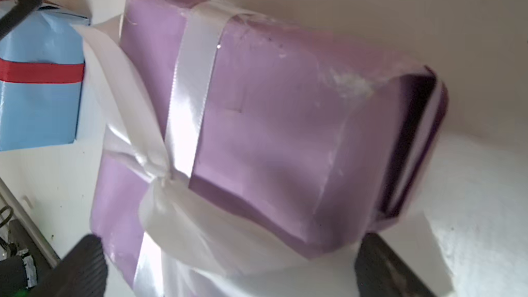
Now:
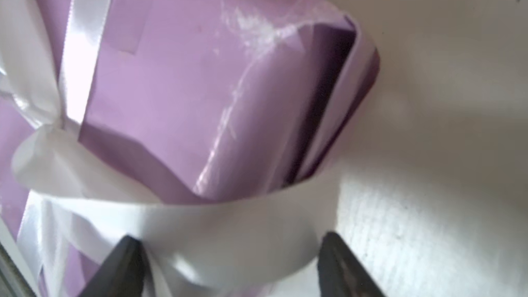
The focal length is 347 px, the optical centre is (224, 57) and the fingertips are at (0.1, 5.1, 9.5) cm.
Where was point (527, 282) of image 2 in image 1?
out of view
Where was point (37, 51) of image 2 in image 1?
[146, 114]
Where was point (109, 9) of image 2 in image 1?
[212, 75]
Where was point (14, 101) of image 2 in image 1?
[133, 159]
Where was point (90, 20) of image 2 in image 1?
[194, 85]
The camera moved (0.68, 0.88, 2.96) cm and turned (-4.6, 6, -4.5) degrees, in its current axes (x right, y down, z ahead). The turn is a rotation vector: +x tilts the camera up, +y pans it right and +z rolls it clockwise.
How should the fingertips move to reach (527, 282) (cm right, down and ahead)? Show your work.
Same point in image 1: out of view, so can't triangulate
Depth: about 10.7 cm
Right of the camera: about 9.3 cm
Down from the camera: about 6.5 cm
From the fingertips = (right, down, depth) - fingertips = (9.3, 6.5, 10.7) - (0.1, 5.1, 9.5) = (9.2, 1.4, 1.2) cm
If I closed now, would that point be between the fingertips? no
